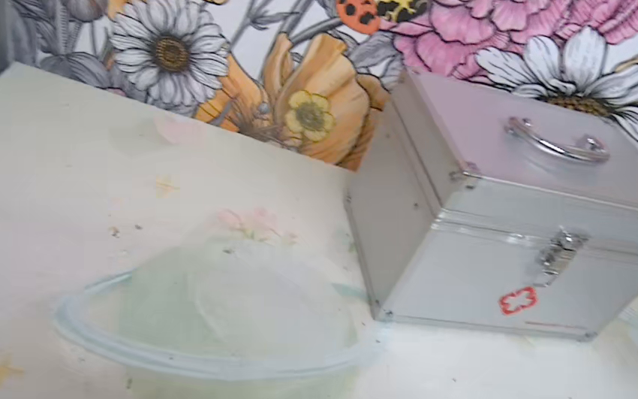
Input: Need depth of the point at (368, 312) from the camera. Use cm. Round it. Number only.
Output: 46
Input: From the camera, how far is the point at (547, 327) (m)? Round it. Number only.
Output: 0.50
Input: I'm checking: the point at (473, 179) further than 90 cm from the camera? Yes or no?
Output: No
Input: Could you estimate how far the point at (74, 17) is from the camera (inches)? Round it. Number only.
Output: 22
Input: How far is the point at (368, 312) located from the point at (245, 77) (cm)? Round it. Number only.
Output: 28
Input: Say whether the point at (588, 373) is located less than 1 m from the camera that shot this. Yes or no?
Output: Yes
